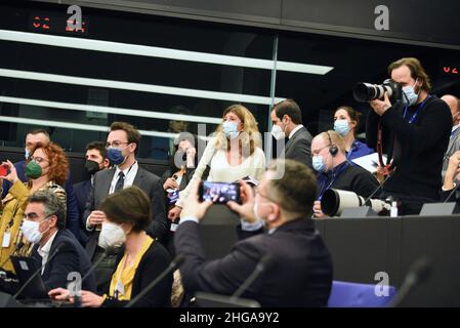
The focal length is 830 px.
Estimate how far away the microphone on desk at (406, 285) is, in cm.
216.8
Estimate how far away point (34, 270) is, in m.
4.262
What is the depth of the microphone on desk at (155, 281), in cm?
301.8
